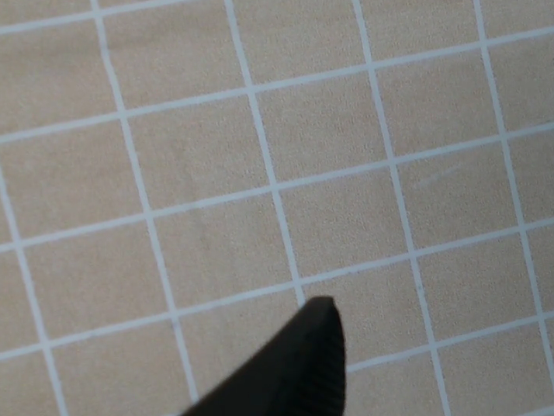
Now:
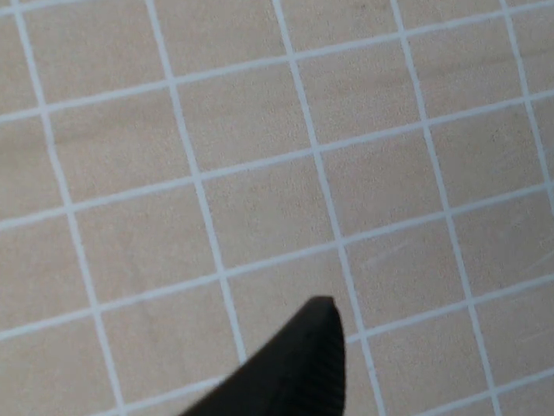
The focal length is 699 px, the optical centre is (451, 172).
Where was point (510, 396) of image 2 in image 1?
out of view
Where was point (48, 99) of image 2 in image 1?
[102, 3]
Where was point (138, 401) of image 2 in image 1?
[189, 306]
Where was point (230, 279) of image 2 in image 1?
[282, 192]
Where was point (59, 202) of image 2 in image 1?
[112, 107]
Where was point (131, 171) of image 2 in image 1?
[185, 79]
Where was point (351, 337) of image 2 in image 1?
[400, 257]
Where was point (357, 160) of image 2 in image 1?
[412, 78]
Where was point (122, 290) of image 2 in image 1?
[176, 199]
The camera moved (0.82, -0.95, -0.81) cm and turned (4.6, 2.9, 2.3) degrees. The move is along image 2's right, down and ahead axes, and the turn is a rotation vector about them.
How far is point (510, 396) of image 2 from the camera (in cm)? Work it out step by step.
In image 1: out of view, so can't triangulate
Depth by eye ~ 30.6 cm
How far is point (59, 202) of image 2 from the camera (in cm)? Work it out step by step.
In image 1: (112, 107)
Lens distortion: small
Without the rotation = (112, 107) rotated by (-4.6, -2.9, -2.3) degrees = (67, 177)
Parallax in y = 177 - 202 = -25 px
Pixels from centre = 177 - 172 = 5 px
Depth = (focal length * move down - pixels from centre * move ahead) / parallax = (699 * (-0.95) - 5 * (-0.81)) / (-25) = (-664.05 - (-4.05)) / (-25) = -660 / (-25) = 26.4 cm
